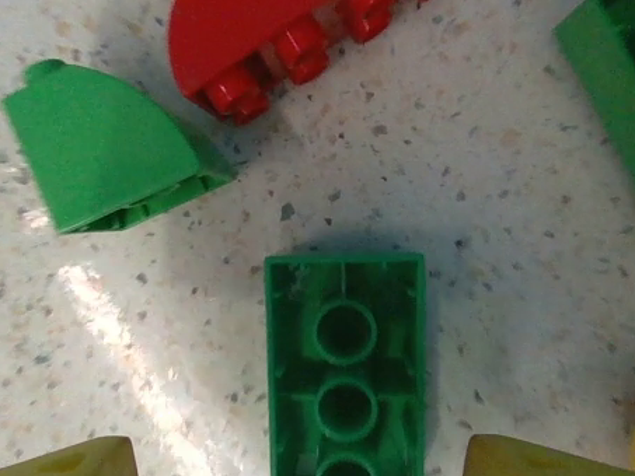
Q1. is the camera less than 30 cm away from the upturned green brick at pixel (345, 402)
Answer in JSON.
A1. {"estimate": true}

Q2. between the point at (590, 53) and the point at (41, 402) which is further from camera
Answer in JSON.
A2. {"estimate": "point at (41, 402)"}

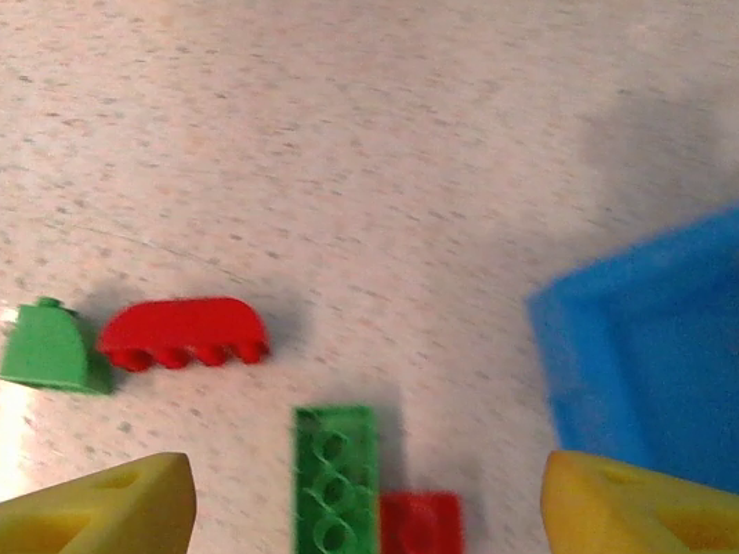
Q3. is the camera less than 50 cm away from the point at (184, 254)
Answer in JSON.
A3. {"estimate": true}

Q4. between the green lego at pixel (333, 493) and the point at (689, 210) which is further from camera
Answer in JSON.
A4. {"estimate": "point at (689, 210)"}

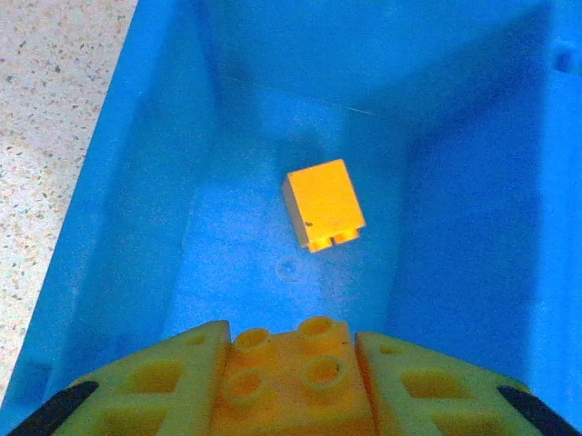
Q5. is the camera less than 40 cm away from the point at (224, 77)
Answer in JSON.
A5. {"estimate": true}

Q6. between the blue tray at pixel (128, 201) and the orange brick at pixel (289, 372) which is further from camera
Answer in JSON.
A6. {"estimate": "blue tray"}

